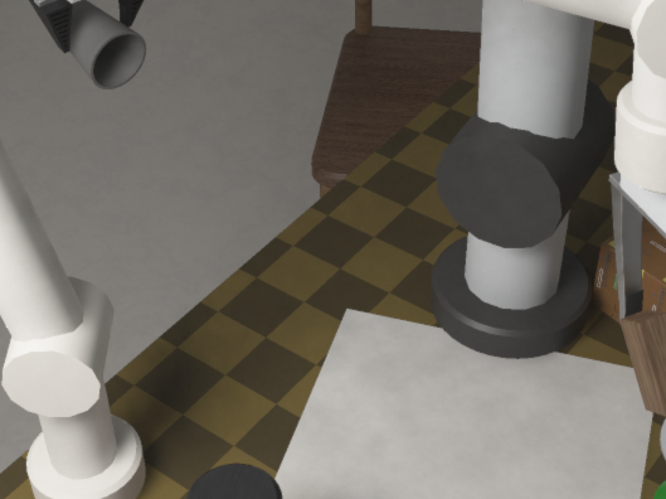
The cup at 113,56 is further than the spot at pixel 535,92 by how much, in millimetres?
About 294 mm.
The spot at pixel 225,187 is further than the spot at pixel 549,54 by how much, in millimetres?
About 1582 mm.
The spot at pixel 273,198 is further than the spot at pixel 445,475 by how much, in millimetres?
About 1475 mm.
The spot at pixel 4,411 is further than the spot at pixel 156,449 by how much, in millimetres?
About 1034 mm.
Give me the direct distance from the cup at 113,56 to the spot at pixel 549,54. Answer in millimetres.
About 497 mm.
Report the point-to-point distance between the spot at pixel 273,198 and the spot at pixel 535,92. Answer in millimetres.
About 1556 mm.
